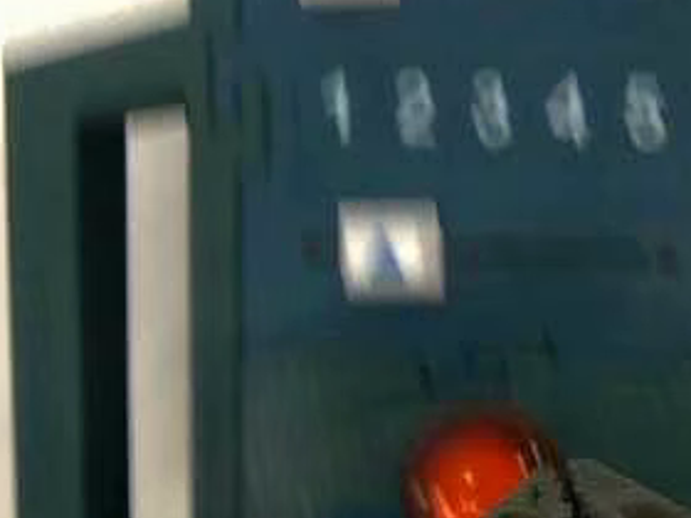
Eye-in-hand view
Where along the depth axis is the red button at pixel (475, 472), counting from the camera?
0.204 m
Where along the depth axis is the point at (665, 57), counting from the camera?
0.204 m
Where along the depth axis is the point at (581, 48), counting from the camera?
0.207 m
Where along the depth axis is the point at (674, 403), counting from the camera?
0.206 m
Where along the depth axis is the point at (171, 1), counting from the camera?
0.310 m
